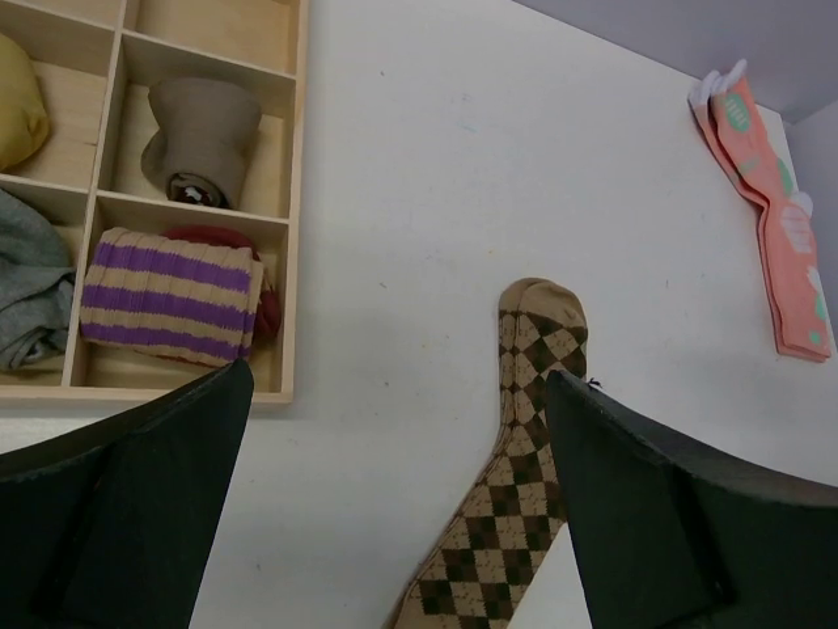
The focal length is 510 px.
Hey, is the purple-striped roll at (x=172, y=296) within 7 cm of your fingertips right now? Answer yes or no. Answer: No.
